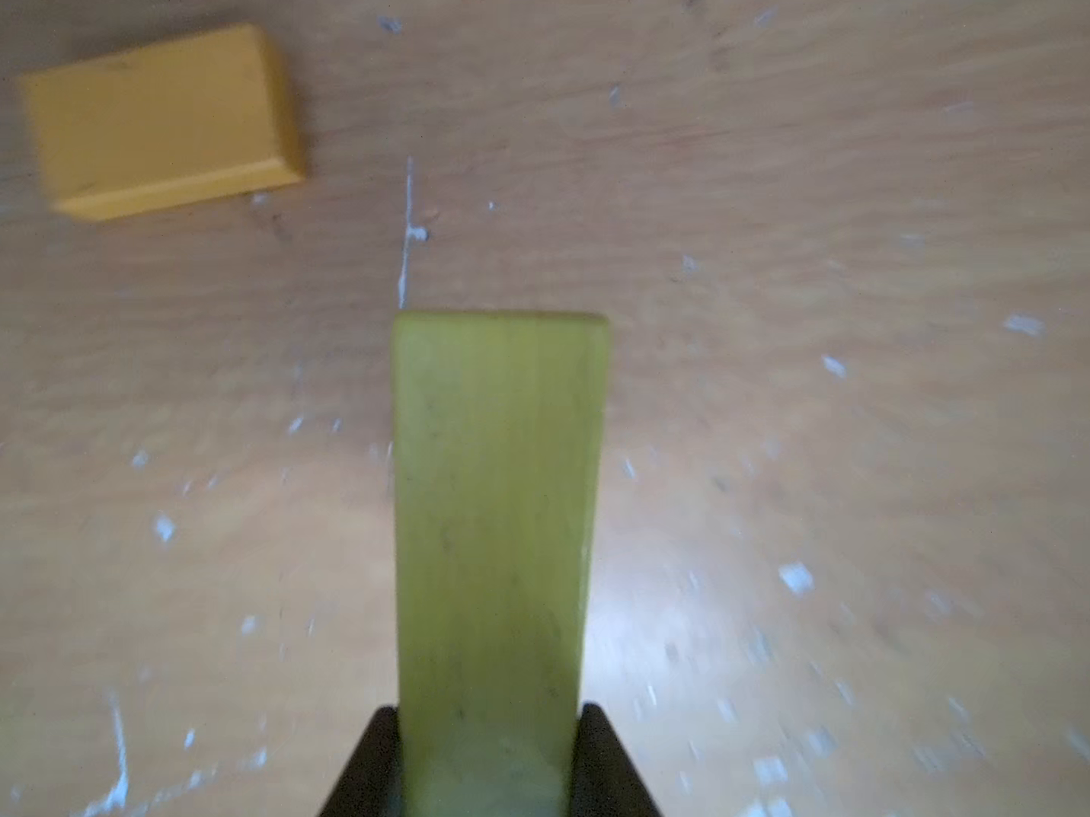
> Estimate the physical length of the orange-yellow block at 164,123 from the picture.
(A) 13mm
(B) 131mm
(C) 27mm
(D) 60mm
D
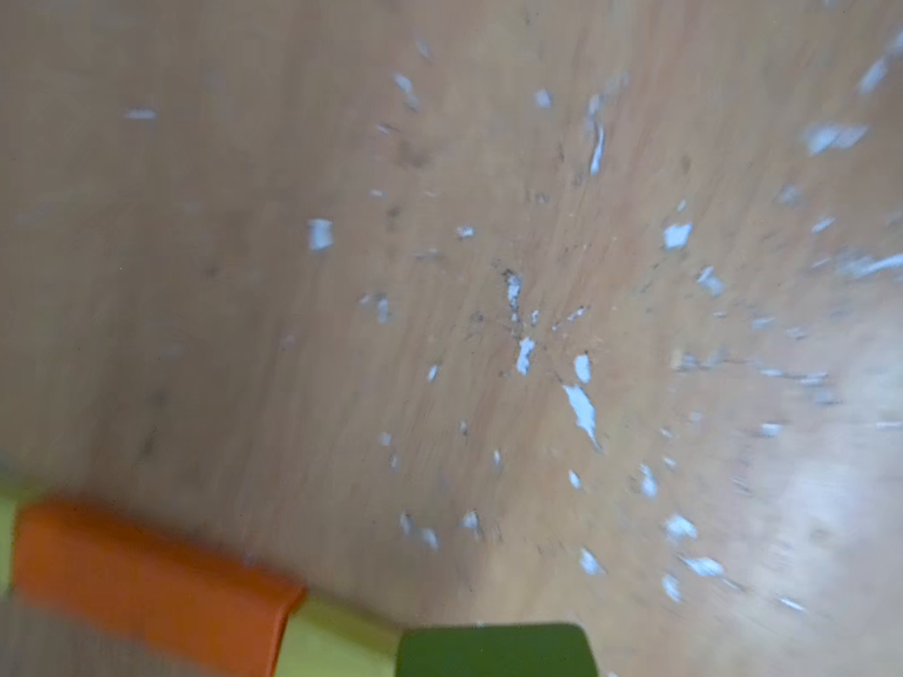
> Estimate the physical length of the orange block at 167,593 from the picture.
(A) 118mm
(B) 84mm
B
